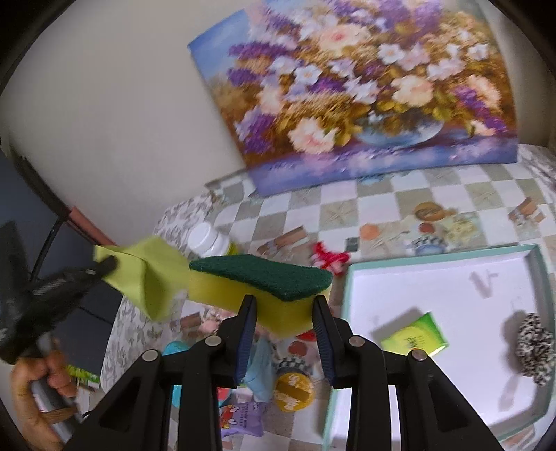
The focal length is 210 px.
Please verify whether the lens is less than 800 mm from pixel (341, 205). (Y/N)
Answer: Y
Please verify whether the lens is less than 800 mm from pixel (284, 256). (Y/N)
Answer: Y
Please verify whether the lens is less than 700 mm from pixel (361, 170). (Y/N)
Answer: Y
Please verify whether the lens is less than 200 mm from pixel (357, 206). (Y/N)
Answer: N
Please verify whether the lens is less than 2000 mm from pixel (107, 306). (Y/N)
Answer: Y
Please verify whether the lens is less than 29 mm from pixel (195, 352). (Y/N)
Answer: N
